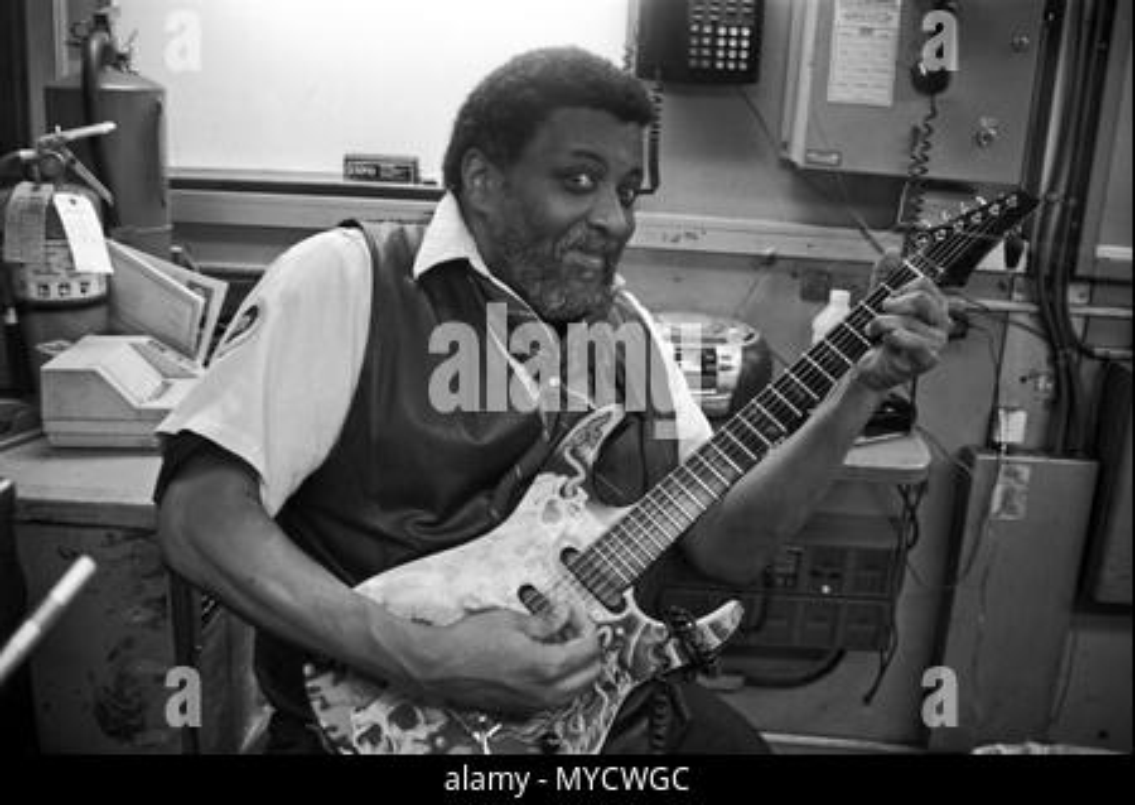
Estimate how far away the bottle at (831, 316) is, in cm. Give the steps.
Endpoints: (845, 289), (813, 343)
Physical size ~ 11.5 cm
Size in pixels = sqrt((845 - 813)**2 + (343 - 289)**2) = 63 px
Focal length ~ 1050 px
Depth = focal length * physical size / size in pixels = 1050 * 11.5 / 63 = 191.7 cm
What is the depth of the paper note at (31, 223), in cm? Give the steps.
Endpoints: (31, 182), (18, 263)
Physical size ~ 12.9 cm
Size in pixels = sqrt((31 - 18)**2 + (263 - 182)**2) = 82 px
Depth = focal length * physical size / size in pixels = 1050 * 12.9 / 82 = 165.2 cm
